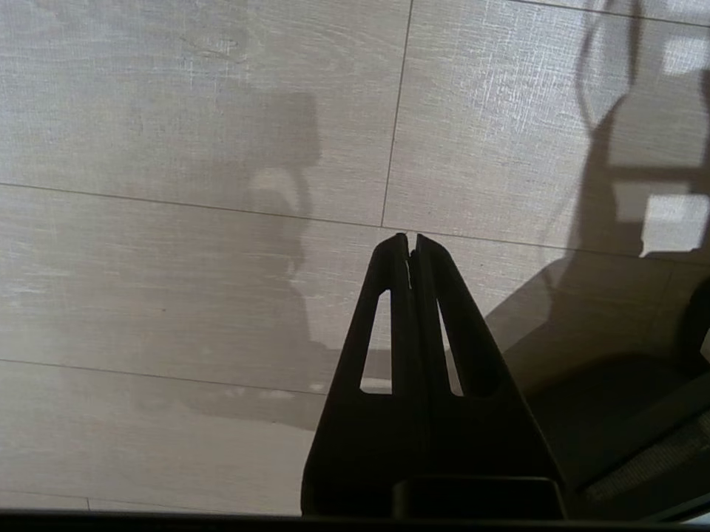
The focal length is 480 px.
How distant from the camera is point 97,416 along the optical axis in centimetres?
55.0

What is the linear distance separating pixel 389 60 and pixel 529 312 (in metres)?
0.273

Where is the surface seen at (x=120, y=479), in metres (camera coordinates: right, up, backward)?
(-0.283, -0.259, -0.585)

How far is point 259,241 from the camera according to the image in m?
0.458

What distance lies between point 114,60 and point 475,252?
13.87 inches

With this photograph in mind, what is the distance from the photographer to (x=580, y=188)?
425 millimetres

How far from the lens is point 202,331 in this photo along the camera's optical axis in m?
0.499

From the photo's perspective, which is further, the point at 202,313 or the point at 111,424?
the point at 111,424

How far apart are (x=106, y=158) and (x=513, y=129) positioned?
1.173ft

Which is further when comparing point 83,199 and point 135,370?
point 135,370

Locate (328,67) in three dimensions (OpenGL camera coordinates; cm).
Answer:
(-2.1, 16.3, -39.6)

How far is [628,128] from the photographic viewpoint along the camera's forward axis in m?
0.404

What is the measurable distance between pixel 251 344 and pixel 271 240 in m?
0.119

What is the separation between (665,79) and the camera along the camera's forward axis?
38.6cm

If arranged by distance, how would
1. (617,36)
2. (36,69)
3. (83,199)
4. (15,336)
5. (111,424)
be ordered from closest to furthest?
1. (617,36)
2. (36,69)
3. (83,199)
4. (15,336)
5. (111,424)

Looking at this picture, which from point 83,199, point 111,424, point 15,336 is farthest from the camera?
point 111,424

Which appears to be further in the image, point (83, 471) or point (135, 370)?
point (83, 471)

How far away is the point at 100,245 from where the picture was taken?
0.467m

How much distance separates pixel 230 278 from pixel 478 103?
279mm

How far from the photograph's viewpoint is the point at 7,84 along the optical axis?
413 mm

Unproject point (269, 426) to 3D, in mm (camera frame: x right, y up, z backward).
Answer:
(-95, -181, -544)

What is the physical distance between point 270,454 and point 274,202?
0.996 ft

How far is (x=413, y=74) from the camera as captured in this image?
39.5cm
